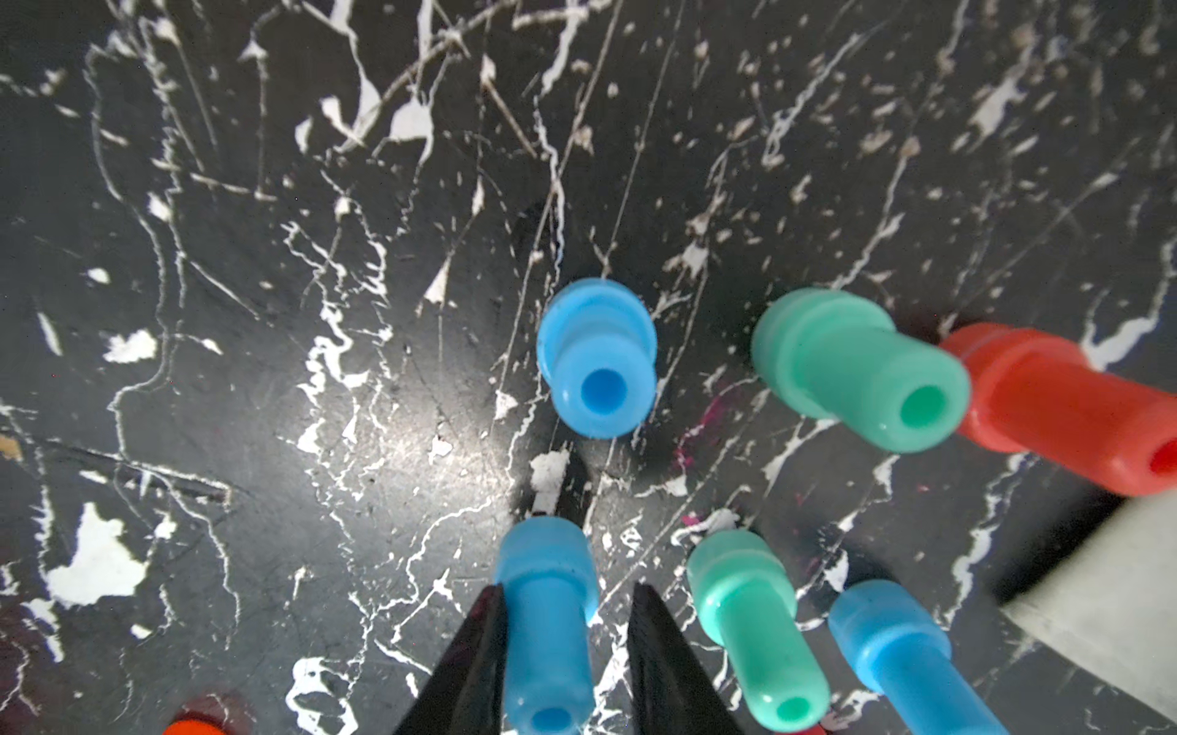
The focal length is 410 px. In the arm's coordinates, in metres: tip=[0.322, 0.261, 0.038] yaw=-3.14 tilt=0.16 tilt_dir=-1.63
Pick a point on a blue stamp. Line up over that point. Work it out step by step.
Blue stamp: at (548, 612)
Going straight down, the gripper lands at: (574, 606)
Offset right in the picture ≈ -0.006 m
Offset up in the picture ≈ 0.005 m
Picture right, in the arm's axes = (cos(yaw), sin(yaw)) = (cos(-3.14), sin(-3.14)) = (-1.000, -0.002)
Picture up, in the arm's axes = (-sin(yaw), cos(yaw)) = (0.002, -1.000)
Move = offset right · picture right + offset up · picture up = -0.006 · (-1.000, -0.002) + 0.005 · (0.002, -1.000) = (0.006, -0.005) m
New position = tip + move = (0.322, 0.261) + (0.006, -0.005) = (0.328, 0.256) m
Length of the move = √(0.006² + (-0.005)²) = 0.008 m
Lined up before moving (within 0.02 m)? 0.008 < 0.02, so yes
